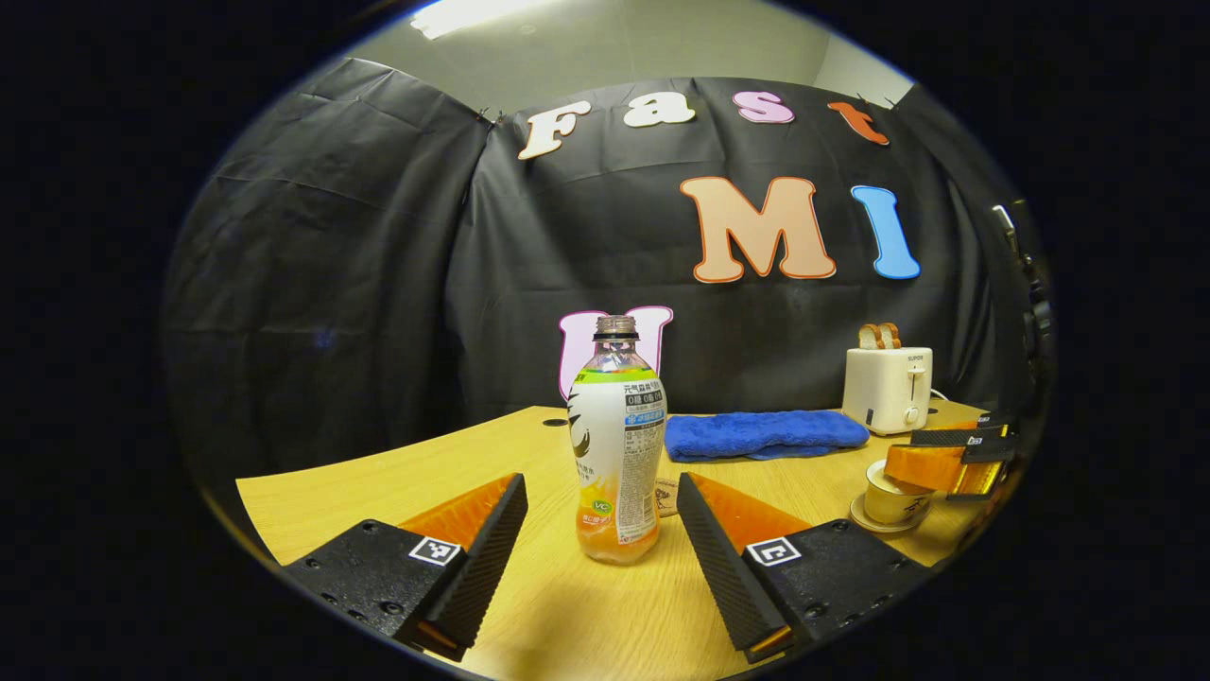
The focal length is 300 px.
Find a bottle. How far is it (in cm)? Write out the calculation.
Location: (615, 398)
Opposite edges: (571, 440), (663, 440)
Apparent span = 663 - 571 = 92 px
Physical span ≈ 5.1 cm
Distance = focal length * physical span / apparent span = 300 * 5.1 / 92 = 16.6 cm
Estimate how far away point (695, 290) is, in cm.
64.8
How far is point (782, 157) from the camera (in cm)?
53.2
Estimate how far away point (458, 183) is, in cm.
78.3
